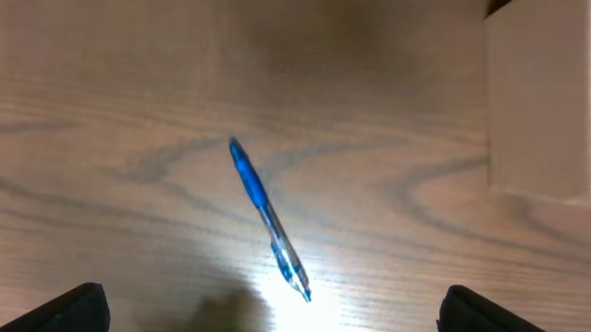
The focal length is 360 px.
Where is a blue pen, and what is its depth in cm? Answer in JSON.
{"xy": [288, 260], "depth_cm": 29.2}
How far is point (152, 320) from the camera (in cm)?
31.0
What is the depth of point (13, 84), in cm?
30.2
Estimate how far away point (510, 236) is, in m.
0.28
